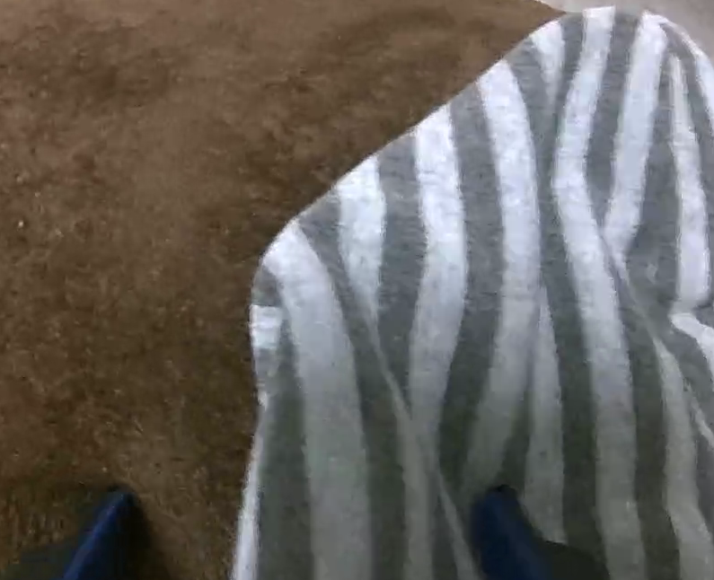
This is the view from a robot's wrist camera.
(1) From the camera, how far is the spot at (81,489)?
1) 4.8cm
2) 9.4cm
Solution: 2
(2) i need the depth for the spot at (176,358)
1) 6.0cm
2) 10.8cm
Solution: 2
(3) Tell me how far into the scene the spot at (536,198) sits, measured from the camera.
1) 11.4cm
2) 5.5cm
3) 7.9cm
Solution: 1
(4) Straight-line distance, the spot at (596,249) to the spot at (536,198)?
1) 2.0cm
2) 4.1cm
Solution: 1
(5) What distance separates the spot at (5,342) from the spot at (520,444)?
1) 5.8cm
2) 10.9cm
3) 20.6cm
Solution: 2
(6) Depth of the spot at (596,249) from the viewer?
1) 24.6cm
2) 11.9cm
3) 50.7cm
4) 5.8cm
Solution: 2
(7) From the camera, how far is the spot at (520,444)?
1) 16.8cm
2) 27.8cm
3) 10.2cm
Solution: 3
